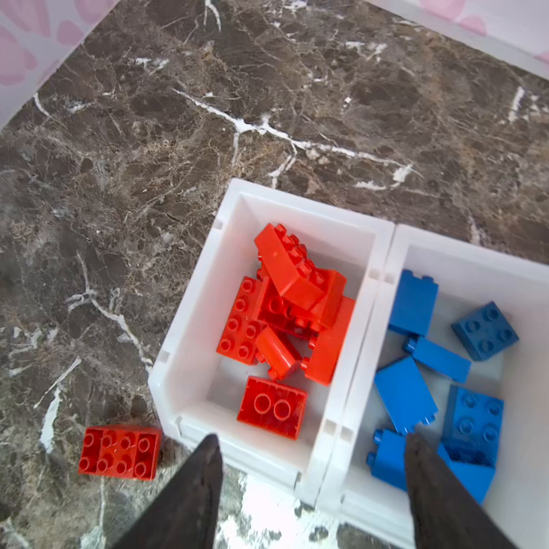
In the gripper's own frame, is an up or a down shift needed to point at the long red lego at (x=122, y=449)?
down
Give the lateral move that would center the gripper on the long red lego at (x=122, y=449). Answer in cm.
left by 14.8 centimetres
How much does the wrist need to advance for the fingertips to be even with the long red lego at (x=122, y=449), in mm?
about 95 millimetres
